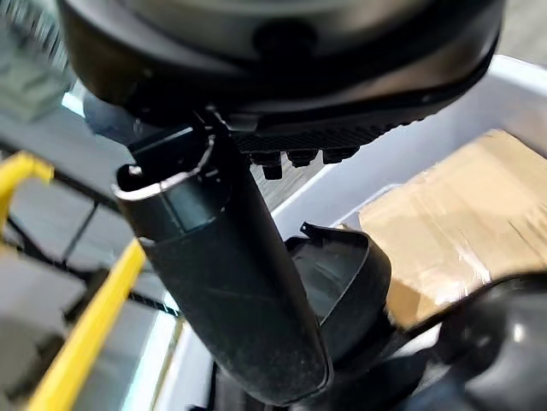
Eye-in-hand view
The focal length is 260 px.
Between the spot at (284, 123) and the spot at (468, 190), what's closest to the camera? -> spot at (284, 123)
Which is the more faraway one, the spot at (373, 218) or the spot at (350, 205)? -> spot at (350, 205)
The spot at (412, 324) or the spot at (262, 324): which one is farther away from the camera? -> spot at (412, 324)
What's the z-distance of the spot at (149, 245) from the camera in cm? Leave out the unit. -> 6.1
